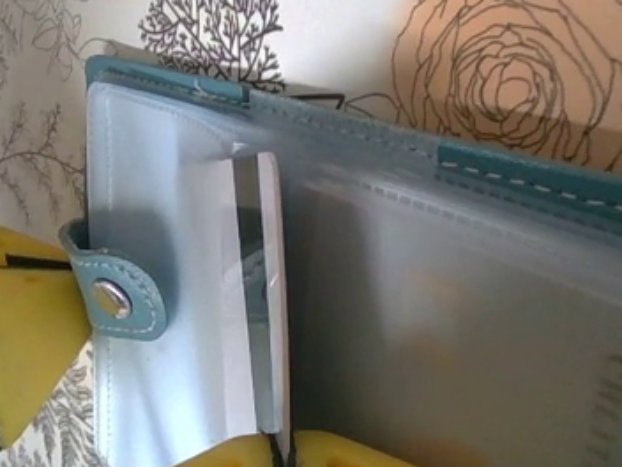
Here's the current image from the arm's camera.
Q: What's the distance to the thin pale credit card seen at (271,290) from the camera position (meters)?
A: 0.097 m.
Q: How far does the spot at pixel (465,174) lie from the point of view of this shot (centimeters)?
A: Approximately 8.4 cm.
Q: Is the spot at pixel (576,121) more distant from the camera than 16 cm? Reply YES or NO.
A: NO.
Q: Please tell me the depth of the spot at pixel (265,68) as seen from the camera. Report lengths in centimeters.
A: I'd estimate 11.6 cm.
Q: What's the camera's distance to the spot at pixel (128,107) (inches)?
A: About 5.4 in.
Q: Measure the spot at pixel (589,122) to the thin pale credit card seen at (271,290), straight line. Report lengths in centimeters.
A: Estimated: 4.6 cm.
